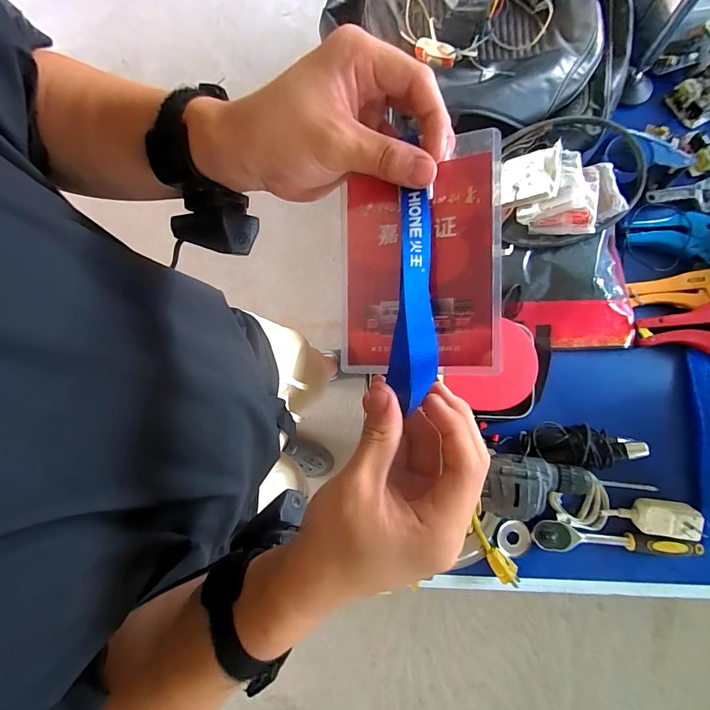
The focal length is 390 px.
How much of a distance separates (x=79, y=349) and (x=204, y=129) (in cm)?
15.0

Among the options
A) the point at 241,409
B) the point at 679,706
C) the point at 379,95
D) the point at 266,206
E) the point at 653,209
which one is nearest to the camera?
the point at 379,95

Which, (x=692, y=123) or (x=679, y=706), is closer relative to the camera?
(x=692, y=123)

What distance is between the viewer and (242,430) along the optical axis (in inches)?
14.72

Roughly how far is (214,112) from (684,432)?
770mm

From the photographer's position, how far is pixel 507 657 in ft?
3.76

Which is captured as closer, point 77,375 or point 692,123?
point 77,375

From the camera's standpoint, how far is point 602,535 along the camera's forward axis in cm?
58.4

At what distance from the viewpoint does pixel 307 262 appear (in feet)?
5.14

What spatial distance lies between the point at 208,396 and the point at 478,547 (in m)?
0.48

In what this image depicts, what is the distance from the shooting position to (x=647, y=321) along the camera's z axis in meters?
0.66

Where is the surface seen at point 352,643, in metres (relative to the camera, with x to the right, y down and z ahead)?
(-0.008, 0.881, 1.197)

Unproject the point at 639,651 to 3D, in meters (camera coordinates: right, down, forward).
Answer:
(0.850, 0.885, 1.171)

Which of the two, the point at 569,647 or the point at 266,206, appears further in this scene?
the point at 266,206

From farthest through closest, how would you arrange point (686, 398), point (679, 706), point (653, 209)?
point (679, 706)
point (653, 209)
point (686, 398)

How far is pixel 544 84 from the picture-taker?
716 millimetres

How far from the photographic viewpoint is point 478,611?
46.91 inches

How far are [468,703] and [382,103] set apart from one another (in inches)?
59.47

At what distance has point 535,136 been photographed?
0.72 metres

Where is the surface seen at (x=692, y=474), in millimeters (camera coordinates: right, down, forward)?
(522, 185, 606)

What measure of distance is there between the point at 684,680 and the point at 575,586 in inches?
39.06

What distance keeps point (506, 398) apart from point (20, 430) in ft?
1.83

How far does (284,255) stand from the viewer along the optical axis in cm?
157.9
